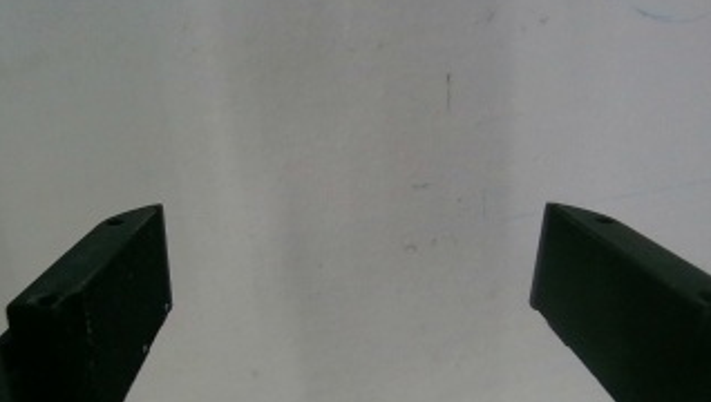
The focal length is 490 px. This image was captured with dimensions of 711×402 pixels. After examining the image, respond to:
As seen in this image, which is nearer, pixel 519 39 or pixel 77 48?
pixel 77 48

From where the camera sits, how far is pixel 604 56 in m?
0.207

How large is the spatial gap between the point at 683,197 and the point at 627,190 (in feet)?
0.094

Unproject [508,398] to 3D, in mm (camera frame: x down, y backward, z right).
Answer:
(99, -250, 76)

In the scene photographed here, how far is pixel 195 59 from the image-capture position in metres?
0.175

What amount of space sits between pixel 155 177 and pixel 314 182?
63 mm

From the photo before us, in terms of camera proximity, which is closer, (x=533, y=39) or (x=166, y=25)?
(x=166, y=25)

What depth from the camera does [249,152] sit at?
18.9 centimetres

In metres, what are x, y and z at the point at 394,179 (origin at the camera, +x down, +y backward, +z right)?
(-0.009, -0.205, 0.016)

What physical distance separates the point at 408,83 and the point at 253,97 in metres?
0.060

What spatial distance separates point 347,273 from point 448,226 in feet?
0.158

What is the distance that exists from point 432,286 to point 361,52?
0.107 m

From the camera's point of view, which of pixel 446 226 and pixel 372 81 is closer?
pixel 372 81

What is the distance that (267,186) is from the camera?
195 millimetres

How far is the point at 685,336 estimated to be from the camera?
70mm

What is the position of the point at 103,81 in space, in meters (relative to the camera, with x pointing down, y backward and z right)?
(-0.044, -0.171, -0.093)

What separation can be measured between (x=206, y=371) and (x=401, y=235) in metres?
0.107

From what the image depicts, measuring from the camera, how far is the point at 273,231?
0.201 metres

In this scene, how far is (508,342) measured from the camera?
240 millimetres

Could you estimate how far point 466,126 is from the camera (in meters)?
0.204

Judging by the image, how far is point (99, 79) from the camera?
17.0cm
